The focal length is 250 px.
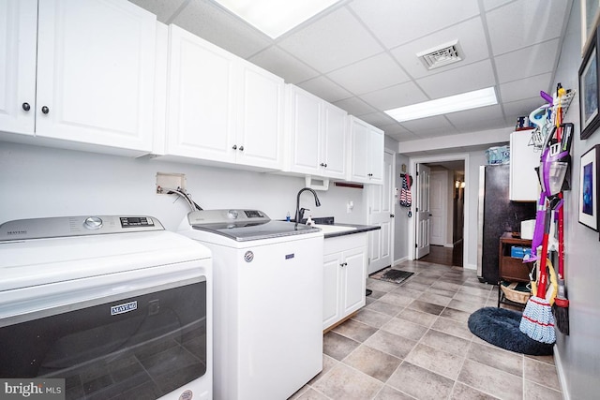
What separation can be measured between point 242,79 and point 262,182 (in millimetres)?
953

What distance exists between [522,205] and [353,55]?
349 cm

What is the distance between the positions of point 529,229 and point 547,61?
1880 mm

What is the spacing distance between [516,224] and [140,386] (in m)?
4.71

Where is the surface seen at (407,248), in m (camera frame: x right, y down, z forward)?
(2.29, 1.04, 5.43)

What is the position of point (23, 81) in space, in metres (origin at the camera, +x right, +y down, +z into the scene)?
(-1.14, -0.49, 1.05)

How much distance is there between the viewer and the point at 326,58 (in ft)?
7.06

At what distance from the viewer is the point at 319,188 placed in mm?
2953

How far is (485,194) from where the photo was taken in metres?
3.99

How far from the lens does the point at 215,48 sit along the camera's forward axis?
1665 millimetres

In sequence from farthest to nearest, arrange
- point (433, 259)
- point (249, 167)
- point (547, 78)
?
point (433, 259), point (547, 78), point (249, 167)

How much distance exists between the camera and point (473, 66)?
7.34 ft

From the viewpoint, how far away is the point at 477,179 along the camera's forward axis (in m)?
4.71

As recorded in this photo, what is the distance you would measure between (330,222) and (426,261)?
121 inches

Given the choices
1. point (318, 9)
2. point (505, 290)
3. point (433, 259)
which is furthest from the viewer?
point (433, 259)

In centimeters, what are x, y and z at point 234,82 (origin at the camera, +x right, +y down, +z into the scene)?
(-45, -82, 177)

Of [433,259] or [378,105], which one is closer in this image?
[378,105]

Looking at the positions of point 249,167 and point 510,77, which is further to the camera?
point 510,77

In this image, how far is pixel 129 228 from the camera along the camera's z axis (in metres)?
1.44

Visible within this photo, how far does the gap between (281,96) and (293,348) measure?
73.3 inches

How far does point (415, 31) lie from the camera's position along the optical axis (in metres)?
1.79

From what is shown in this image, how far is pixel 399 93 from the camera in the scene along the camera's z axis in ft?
9.23

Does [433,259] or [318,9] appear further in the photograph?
[433,259]
